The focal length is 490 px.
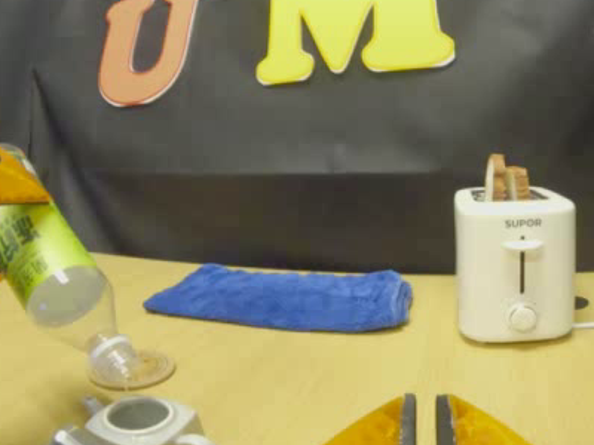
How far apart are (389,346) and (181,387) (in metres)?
0.224

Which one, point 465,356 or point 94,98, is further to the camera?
point 94,98

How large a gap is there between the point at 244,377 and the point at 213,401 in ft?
0.173

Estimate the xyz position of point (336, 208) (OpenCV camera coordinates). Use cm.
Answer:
(6.3, -2.5, 75.5)

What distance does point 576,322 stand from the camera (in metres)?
0.456

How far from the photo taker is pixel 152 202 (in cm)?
95.0

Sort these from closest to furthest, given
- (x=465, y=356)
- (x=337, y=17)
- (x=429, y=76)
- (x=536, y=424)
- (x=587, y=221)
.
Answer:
(x=536, y=424), (x=465, y=356), (x=587, y=221), (x=429, y=76), (x=337, y=17)

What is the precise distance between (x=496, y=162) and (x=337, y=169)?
11.04 inches

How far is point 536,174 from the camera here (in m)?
0.600

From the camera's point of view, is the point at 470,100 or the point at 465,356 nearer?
the point at 465,356

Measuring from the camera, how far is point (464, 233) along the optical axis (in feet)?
1.496

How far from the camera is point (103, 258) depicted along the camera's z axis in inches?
37.69

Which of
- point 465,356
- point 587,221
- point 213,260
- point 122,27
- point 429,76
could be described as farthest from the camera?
point 122,27

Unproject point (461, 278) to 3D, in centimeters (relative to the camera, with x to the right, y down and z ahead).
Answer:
(16.9, 6.8, 47.0)

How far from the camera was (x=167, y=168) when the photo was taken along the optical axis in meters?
0.913

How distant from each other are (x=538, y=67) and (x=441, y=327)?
16.53 inches

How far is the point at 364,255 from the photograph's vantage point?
2.469 ft

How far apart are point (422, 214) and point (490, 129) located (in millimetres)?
178

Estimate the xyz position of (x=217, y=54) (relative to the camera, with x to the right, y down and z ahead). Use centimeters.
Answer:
(-16.9, -35.6, 85.1)

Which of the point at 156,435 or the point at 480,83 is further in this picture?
the point at 480,83

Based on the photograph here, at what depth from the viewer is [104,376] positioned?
42.8cm

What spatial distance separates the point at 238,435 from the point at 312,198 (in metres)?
0.499

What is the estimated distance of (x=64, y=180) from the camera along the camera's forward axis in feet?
3.657
